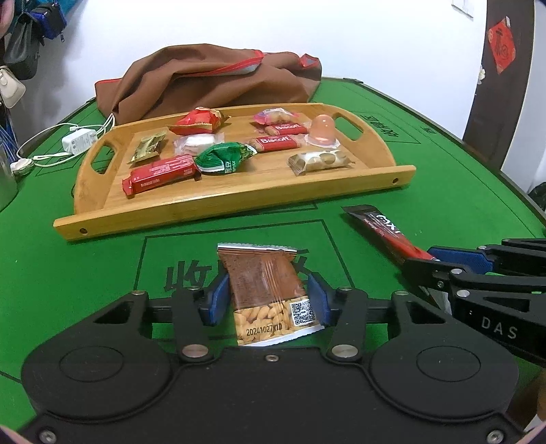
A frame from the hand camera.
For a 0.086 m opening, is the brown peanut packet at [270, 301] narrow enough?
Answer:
yes
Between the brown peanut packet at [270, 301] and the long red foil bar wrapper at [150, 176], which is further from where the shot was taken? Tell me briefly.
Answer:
The long red foil bar wrapper is deeper.
